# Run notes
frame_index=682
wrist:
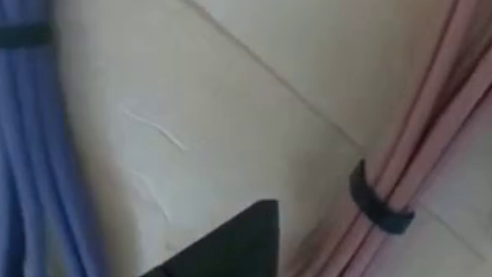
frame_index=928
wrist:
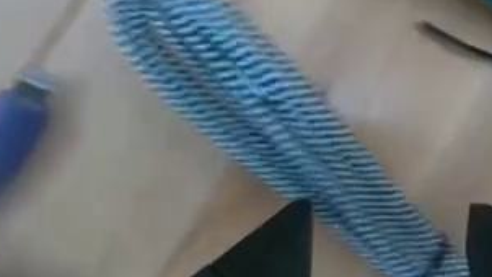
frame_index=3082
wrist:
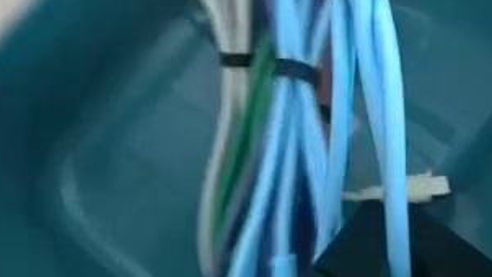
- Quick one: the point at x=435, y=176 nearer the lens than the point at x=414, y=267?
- No.
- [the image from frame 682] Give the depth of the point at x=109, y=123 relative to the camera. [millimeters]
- Roughly 123 mm.
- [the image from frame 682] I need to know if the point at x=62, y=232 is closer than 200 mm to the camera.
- Yes.
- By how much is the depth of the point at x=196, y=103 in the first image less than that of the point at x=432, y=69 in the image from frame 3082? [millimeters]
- 71 mm.
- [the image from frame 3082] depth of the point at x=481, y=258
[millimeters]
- Roughly 74 mm.
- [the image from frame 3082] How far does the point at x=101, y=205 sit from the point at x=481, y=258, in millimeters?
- Roughly 148 mm.
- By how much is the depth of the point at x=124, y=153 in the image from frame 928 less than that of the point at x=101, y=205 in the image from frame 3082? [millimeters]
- 80 mm.
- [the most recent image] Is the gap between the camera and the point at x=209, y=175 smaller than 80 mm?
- No.
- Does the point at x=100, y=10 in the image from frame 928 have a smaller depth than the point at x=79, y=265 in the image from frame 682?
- Yes.
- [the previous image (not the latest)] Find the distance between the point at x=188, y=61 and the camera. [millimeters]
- Roughly 103 mm.
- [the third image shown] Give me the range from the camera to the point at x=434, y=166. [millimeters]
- Roughly 178 mm.
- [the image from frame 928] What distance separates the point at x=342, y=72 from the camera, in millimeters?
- Roughly 117 mm.
